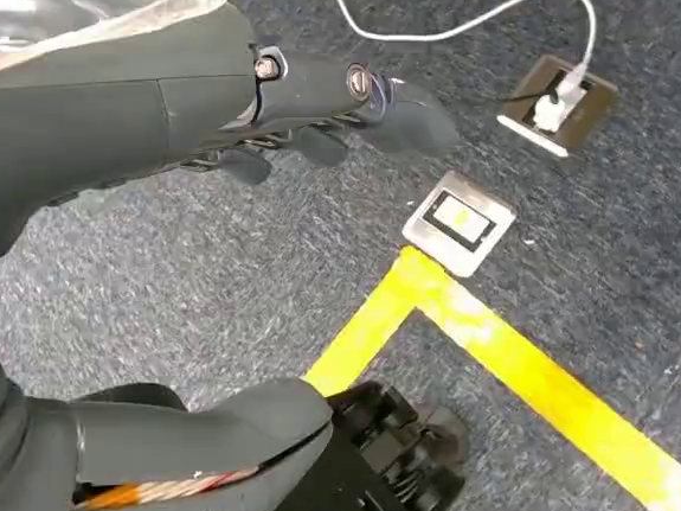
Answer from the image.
**Question:** For this image, is the camera closer to the spot at (275,223) or not, when compared with the spot at (665,234)? Return a boolean.
**Answer:** false

**Question:** checking depth order, the spot at (320,344) or the spot at (592,476) nearer the camera? Reply in plain English.
**Answer:** I'd say the spot at (592,476).

**Question:** Camera distance of the spot at (62,222) (mm)? Reply in plain English.
**Answer:** That's 953 mm.

**Question:** How far back from the lens is the spot at (507,249) (mm)? Reply in plain English.
**Answer:** Its depth is about 710 mm.

**Question:** How far from the camera would you say the spot at (579,133) is (mm)? Reply in plain English.
**Answer:** Roughly 719 mm.

**Question:** Tell me the distance between the spot at (320,344) and the spot at (507,249). [mm] Reply in plain English.
**Answer:** The distance is about 300 mm.

**Question:** If you stretched a string from the spot at (579,133) straight to the spot at (592,476), how long would it be (mm)? Reply in plain English.
**Answer:** Around 453 mm.

